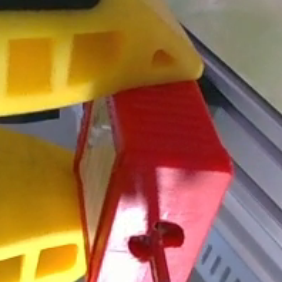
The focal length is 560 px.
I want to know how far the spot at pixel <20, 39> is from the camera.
4 inches.

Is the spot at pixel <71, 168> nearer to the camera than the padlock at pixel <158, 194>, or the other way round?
The padlock at pixel <158, 194>.

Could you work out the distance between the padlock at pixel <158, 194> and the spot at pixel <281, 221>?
10 inches.

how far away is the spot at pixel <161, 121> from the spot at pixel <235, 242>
11 inches.

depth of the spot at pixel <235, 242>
14 inches.

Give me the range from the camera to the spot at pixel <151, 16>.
4 inches.

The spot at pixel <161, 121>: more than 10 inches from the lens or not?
No.

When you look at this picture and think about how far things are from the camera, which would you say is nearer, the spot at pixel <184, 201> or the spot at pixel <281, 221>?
The spot at pixel <184, 201>.

